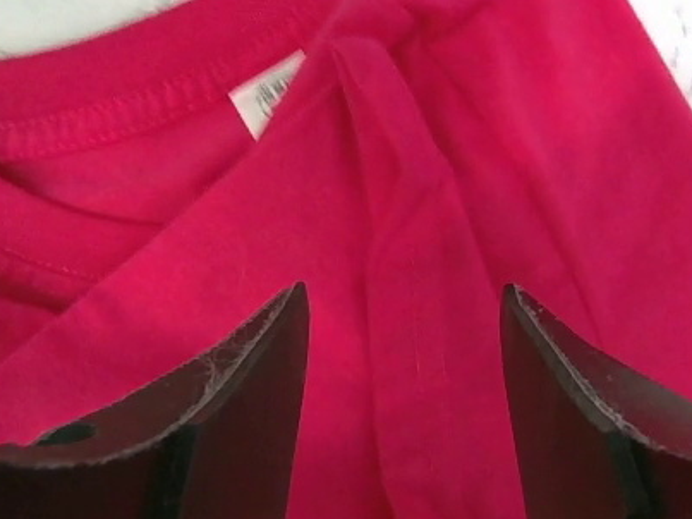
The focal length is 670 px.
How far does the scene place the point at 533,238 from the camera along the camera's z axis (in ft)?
0.643

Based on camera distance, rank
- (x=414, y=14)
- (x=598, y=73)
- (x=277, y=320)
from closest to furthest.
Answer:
(x=277, y=320)
(x=414, y=14)
(x=598, y=73)

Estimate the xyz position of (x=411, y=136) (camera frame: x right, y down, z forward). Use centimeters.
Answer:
(1.8, -3.4, 18.5)

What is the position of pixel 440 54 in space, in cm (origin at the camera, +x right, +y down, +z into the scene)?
(2.8, -6.0, 19.2)

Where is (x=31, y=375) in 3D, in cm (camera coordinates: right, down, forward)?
(-7.8, 2.8, 17.6)

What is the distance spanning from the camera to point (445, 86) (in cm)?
19.3

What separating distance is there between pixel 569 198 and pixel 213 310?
0.109m

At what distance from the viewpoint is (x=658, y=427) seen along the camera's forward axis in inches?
2.96

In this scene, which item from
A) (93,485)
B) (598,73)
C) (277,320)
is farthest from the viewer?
(598,73)

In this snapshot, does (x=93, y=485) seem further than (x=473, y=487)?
No

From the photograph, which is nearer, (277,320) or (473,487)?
(277,320)

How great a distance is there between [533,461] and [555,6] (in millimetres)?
138

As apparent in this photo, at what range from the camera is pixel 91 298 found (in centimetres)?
18.5

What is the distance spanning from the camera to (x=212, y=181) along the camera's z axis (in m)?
0.192

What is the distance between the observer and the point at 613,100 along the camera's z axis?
0.201 metres

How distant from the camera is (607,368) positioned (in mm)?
97

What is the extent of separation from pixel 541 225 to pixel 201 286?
0.325ft

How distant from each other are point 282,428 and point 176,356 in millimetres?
71

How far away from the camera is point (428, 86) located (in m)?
0.192

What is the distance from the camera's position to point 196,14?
0.191 metres

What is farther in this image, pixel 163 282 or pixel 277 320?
pixel 163 282

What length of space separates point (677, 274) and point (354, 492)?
0.390ft

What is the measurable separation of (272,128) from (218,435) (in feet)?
0.363
